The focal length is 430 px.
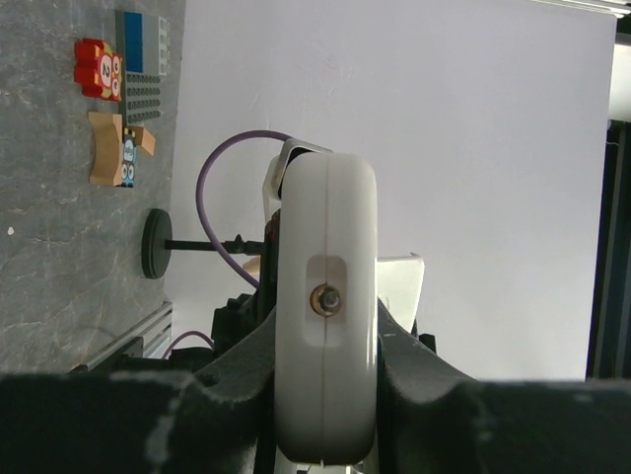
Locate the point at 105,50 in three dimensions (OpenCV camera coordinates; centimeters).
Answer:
(-21.0, -18.6, 43.3)

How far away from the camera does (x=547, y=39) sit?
90.4 cm

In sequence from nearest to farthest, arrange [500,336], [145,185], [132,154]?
1. [132,154]
2. [145,185]
3. [500,336]

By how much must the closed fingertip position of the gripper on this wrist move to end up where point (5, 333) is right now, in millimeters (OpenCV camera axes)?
(-247, 55, 191)

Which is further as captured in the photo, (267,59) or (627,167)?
(627,167)

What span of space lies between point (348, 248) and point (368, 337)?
0.016 meters

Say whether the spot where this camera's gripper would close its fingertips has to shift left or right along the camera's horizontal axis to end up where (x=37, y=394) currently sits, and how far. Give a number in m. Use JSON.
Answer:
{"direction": "left", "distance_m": 0.027}

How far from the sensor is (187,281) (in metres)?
0.876

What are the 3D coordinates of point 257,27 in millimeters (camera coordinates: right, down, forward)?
(-116, -424, 861)

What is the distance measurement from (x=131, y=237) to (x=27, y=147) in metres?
0.272

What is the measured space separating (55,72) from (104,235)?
19.7cm

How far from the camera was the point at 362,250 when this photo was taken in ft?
0.233

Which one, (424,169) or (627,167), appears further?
(627,167)

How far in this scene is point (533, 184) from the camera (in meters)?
0.916

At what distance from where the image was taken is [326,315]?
0.226ft

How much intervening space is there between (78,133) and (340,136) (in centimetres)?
54.8

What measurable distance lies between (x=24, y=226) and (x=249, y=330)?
0.202m

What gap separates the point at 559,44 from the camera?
0.907 metres

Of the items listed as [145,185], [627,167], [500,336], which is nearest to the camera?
[145,185]

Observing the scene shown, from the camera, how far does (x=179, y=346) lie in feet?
2.895

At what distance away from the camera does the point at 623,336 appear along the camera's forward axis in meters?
2.213

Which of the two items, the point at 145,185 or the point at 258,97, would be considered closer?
the point at 145,185

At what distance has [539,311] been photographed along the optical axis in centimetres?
92.8

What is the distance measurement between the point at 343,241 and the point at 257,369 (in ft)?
0.098

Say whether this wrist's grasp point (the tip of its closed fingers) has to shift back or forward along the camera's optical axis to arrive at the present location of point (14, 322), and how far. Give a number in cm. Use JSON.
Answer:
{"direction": "forward", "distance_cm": 20.2}

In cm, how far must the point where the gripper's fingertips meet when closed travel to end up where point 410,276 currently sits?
4.4

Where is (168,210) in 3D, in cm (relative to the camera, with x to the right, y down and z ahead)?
(-26.9, -4.8, 79.0)
